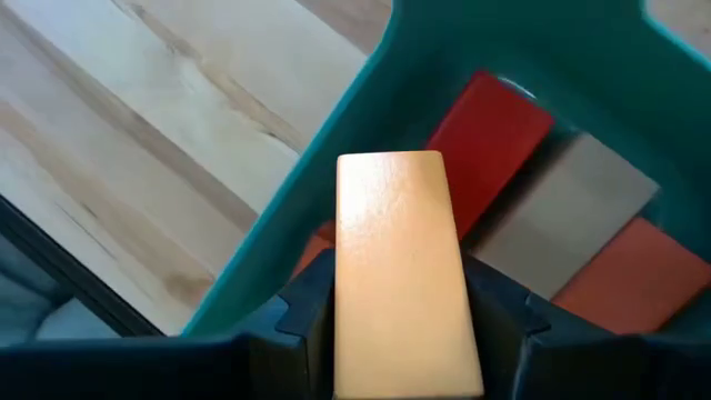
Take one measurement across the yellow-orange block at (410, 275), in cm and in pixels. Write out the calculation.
Physical size ≈ 2.8 cm
Edges: (334, 275), (463, 275)
Size in pixels = 463 - 334 = 129 px
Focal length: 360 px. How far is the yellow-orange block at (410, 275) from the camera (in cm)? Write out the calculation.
Depth = focal length × physical size / size in pixels = 360 × 2.8 / 129 = 7.8 cm
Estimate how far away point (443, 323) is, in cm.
7.5
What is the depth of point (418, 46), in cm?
12.7
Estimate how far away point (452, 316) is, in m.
0.076
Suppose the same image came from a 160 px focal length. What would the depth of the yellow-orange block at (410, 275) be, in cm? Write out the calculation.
Depth = focal length × physical size / size in pixels = 160 × 2.8 / 129 = 3.5 cm
